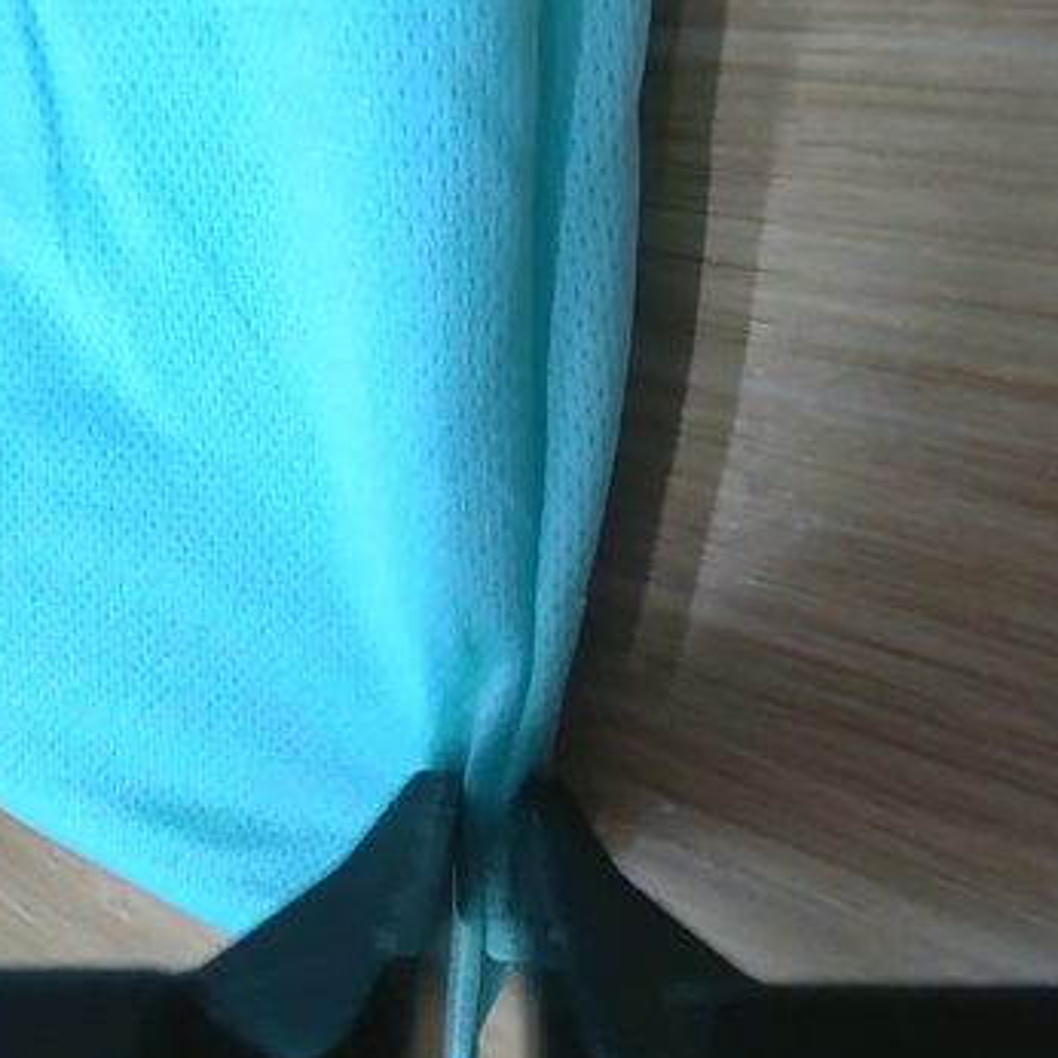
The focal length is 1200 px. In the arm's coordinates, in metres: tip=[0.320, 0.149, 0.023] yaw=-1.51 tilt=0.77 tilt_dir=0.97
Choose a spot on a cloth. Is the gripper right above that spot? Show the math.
Cloth: at (93, 334)
Going straight down, the gripper lands at: (527, 769)
Offset right in the image: about -0.058 m
Offset up in the image: about 0.052 m
Image right, in the arm's axes = (cos(yaw), sin(yaw)) = (cos(-1.51), sin(-1.51)) = (0.061, -0.998)
Image up, in the arm's axes = (-sin(yaw), cos(yaw)) = (0.998, 0.061)
Move = offset right * image right + offset up * image up = -0.058 * (0.061, -0.998) + 0.052 * (0.998, 0.061) = (0.048, 0.061) m
Target = tip + move = (0.320, 0.149) + (0.048, 0.061) = (0.368, 0.210) m
Length of the move = sqrt(0.048^2 + 0.061^2) = 0.078 m
Lined up (within 0.02 m)? 0.078 >= 0.02, so no
